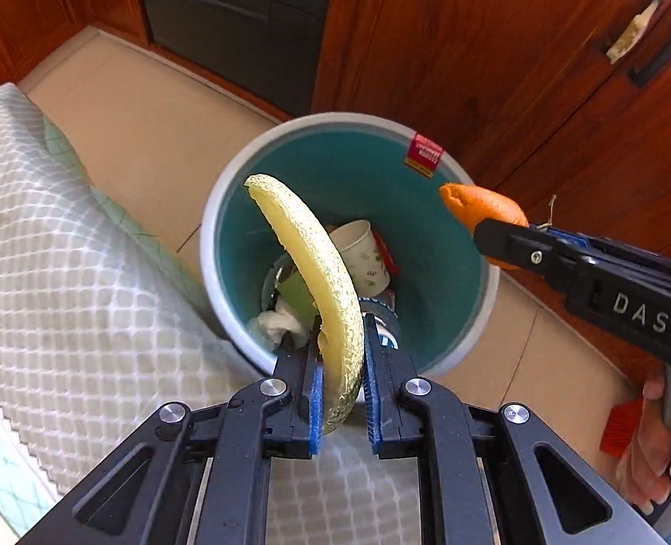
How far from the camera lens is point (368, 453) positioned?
152mm

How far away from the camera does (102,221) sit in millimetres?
165

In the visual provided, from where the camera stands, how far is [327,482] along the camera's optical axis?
13.0 centimetres

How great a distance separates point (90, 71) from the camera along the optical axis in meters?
0.689

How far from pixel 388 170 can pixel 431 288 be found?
0.437 ft

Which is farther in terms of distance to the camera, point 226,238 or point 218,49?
point 218,49

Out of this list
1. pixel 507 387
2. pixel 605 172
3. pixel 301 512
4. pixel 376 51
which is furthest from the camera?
pixel 507 387

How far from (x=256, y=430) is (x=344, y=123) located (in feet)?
0.820

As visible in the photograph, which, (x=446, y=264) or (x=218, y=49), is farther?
(x=218, y=49)

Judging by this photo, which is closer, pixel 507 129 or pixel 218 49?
pixel 507 129

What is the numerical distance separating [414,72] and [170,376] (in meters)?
0.448

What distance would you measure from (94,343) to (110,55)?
1.157 meters

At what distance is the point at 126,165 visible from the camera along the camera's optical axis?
0.642 meters

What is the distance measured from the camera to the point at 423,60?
1.161 feet

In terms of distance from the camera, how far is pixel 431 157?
10.40 inches

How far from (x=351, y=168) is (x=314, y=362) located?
9.98 inches

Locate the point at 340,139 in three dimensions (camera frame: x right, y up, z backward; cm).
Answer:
(0.4, 11.7, -27.0)

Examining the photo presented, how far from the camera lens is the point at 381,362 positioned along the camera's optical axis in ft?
0.312

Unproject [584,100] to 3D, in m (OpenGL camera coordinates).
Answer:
(0.289, 0.191, -0.252)

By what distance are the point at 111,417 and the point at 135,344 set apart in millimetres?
41

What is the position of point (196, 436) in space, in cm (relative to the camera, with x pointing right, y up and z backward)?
(-3.5, -4.2, -6.9)

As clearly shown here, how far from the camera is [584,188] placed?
0.349m

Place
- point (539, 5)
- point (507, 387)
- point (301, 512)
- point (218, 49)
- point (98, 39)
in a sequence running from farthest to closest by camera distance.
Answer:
point (98, 39), point (507, 387), point (218, 49), point (539, 5), point (301, 512)
